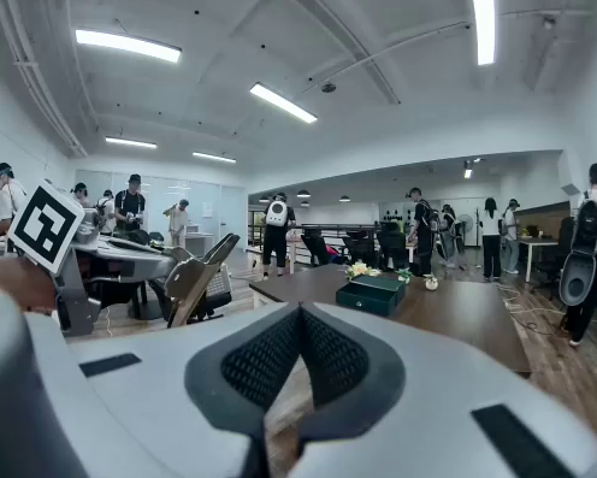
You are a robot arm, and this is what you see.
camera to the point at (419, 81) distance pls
About 196 centimeters from the camera.

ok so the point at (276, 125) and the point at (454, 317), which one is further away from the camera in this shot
The point at (276, 125), by depth.

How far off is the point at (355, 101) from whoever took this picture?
That's 289 centimeters.

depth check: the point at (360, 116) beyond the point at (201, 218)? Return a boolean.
false

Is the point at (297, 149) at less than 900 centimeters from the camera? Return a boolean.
true

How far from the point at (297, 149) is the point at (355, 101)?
The distance is about 200 centimeters.

